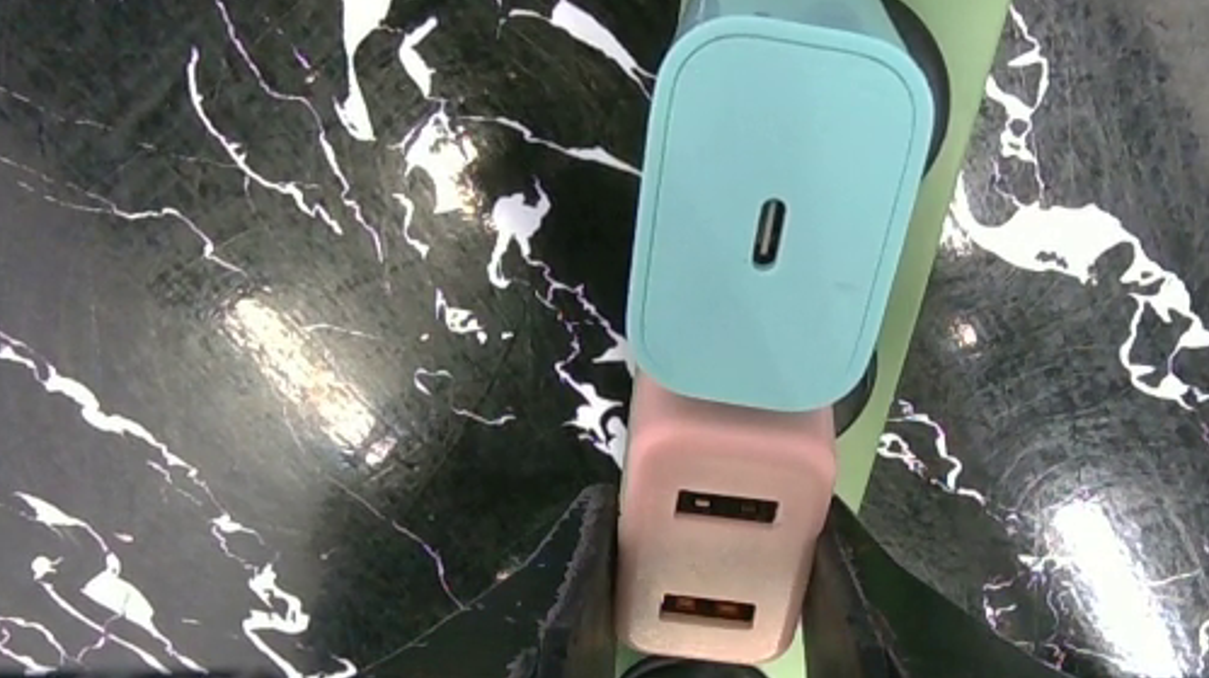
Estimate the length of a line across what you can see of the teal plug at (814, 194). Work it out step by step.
Physical size ≈ 2.9 cm
Endpoints: (647, 153), (908, 218)
Size in the image = √((908 − 647)² + (218 − 153)²) = 269 px
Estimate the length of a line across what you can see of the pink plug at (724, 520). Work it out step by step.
Physical size ≈ 2.5 cm
Endpoints: (622, 510), (819, 531)
Size in the image = √((819 − 622)² + (531 − 510)²) = 198 px
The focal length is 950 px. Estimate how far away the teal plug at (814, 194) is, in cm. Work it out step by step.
Distance from the camera = focal length × physical size / size in the image = 950 × 2.9 / 269 = 10.2 cm
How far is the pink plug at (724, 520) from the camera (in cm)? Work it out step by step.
Distance from the camera = focal length × physical size / size in the image = 950 × 2.5 / 198 = 12.0 cm
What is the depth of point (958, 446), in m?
0.206
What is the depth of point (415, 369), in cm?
20.4
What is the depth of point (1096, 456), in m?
0.205
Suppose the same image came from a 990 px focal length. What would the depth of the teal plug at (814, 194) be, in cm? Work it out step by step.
Distance from the camera = focal length × physical size / size in the image = 990 × 2.9 / 269 = 10.7 cm
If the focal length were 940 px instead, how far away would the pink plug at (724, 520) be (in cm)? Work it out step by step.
Distance from the camera = focal length × physical size / size in the image = 940 × 2.5 / 198 = 11.9 cm
